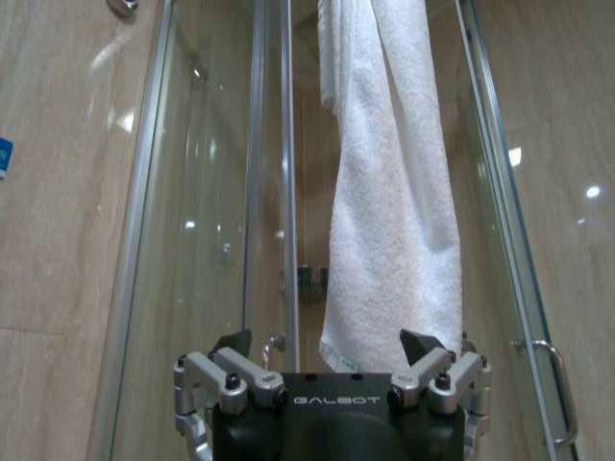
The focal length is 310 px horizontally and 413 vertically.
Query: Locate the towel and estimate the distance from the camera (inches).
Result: (327, 342), 16.6 inches
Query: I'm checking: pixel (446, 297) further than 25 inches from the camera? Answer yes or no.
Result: no
